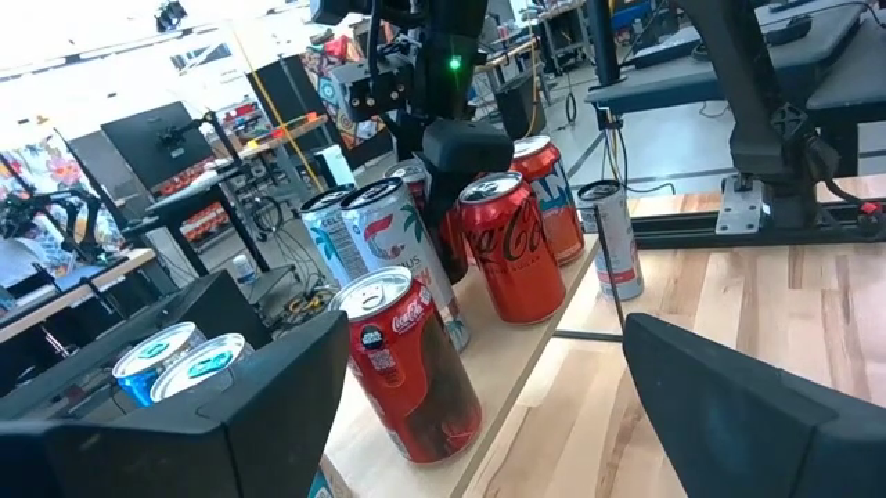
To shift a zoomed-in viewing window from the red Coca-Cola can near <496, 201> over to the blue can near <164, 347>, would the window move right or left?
Left.
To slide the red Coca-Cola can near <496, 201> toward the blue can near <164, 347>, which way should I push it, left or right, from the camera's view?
Left.
